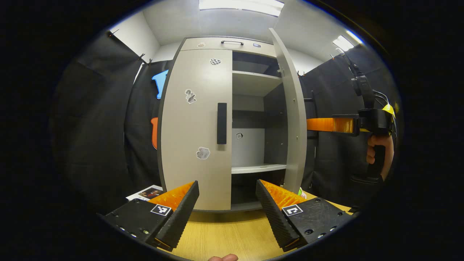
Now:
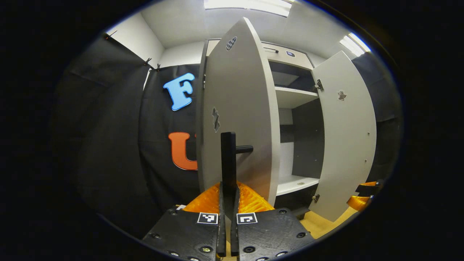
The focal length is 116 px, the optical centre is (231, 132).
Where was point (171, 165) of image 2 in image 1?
[149, 146]
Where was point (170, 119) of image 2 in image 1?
[154, 106]
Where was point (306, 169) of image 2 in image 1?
[273, 152]
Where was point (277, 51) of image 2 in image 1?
[242, 43]
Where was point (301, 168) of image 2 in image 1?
[269, 152]
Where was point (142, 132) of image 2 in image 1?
[130, 117]
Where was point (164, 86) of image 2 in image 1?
[153, 78]
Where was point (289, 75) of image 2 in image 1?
[258, 64]
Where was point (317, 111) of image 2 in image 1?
[282, 96]
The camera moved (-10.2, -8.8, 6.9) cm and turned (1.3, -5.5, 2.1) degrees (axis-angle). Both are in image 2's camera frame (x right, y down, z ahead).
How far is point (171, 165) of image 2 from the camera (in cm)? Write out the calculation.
In image 1: (149, 146)
Lens distortion: too large to triangulate
Estimated depth ~ 68.2 cm
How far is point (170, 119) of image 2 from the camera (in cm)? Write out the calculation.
In image 1: (154, 106)
Lens distortion: too large to triangulate
Estimated depth ~ 72.4 cm
